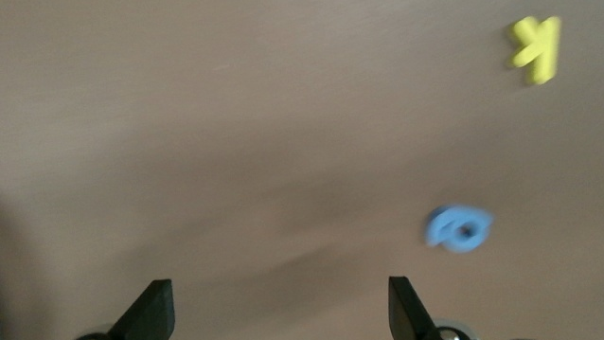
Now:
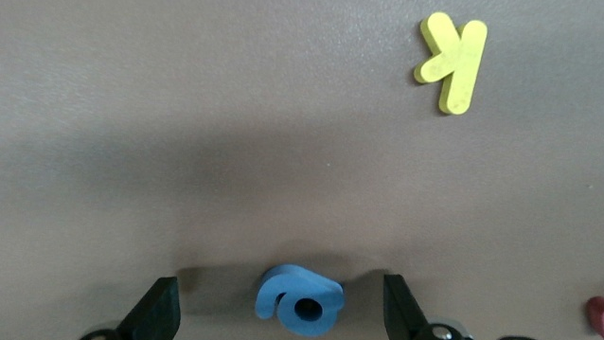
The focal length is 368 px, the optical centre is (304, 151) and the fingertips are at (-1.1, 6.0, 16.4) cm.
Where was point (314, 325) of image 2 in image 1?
[473, 239]
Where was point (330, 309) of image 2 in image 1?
[483, 226]
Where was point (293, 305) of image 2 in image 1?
[456, 230]
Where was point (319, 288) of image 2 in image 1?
[473, 213]
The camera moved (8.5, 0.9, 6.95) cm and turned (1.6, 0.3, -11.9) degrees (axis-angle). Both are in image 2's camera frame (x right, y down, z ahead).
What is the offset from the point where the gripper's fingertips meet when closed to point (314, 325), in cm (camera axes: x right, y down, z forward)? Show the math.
Match in image 1: (473, 239)
Lens distortion: small
With the camera's turn undone = (473, 239) rotated by (-1.6, -0.3, 11.9) degrees = (449, 283)
Parallax in x = 449 − 314 = 135 px
Pixels from centre = 449 − 304 = 145 px
Depth = (focal length × move right − pixels from centre × move ahead) / parallax = (368 × 8.5 − 145 × 6.95) / 135 = (3128 − 1007.75) / 135 = 2120.25 / 135 = 15.7 cm
Right of the camera = (x − centre x) × depth / focal length = (314 − 304) × 15.7 / 368 = 0.4 cm
Down from the camera = (y − centre y) × depth / focal length = (325 − 151) × 15.7 / 368 = 7.4 cm
Offset = (right, down, depth) − fingertips = (0.4, 7.4, 15.7) − (-1.1, 6.0, 16.4) = (1.5, 1.4, -0.7) cm
Would closing now pinch that exact spot? maybe
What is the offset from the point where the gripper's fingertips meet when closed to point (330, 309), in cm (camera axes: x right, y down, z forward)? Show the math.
Match in image 1: (483, 226)
Lens distortion: small
With the camera's turn undone = (483, 226) rotated by (-1.6, -0.3, 11.9) degrees = (462, 272)
Parallax in x = 462 − 330 = 132 px
Pixels from centre = 462 − 304 = 158 px
Depth = (focal length × move right − pixels from centre × move ahead) / parallax = (368 × 8.5 − 158 × 6.95) / 132 = (3128 − 1098.1) / 132 = 2029.9 / 132 = 15.4 cm
Right of the camera = (x − centre x) × depth / focal length = (330 − 304) × 15.4 / 368 = 1.1 cm
Down from the camera = (y − centre y) × depth / focal length = (309 − 151) × 15.4 / 368 = 6.6 cm
Offset = (right, down, depth) − fingertips = (1.1, 6.6, 15.4) − (-1.1, 6.0, 16.4) = (2.2, 0.6, -1.0) cm
Would closing now pinch that exact spot? maybe
